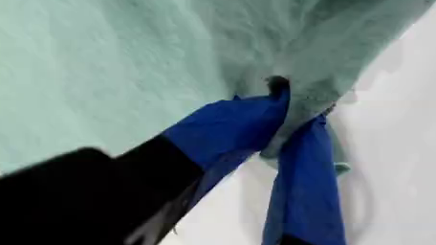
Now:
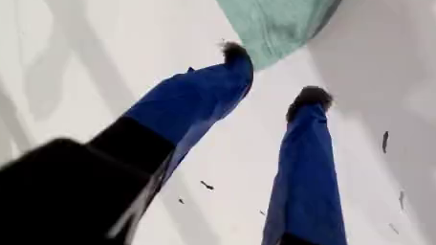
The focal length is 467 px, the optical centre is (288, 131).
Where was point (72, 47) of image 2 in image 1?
out of view
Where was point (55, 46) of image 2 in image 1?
out of view
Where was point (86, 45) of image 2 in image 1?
out of view
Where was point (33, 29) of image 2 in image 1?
out of view
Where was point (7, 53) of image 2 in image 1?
out of view
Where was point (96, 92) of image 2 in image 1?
out of view
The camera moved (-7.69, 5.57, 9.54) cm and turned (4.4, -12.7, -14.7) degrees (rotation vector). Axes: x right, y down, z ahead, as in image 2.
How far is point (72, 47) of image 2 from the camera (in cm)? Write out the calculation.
In image 1: out of view, so can't triangulate
Estimated depth ~ 35.4 cm
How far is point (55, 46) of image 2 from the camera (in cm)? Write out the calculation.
In image 1: out of view, so can't triangulate
Estimated depth ~ 36.5 cm
